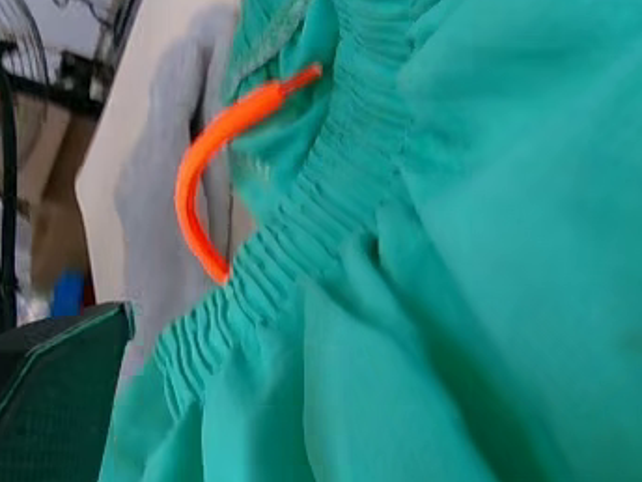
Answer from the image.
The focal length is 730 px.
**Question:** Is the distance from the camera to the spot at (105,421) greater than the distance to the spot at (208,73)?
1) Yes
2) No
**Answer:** 2

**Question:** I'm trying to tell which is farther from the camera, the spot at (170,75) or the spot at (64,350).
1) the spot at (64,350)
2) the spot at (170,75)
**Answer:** 2

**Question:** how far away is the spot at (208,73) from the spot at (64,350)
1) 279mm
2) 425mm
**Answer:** 1

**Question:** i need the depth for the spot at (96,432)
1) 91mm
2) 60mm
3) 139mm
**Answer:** 1

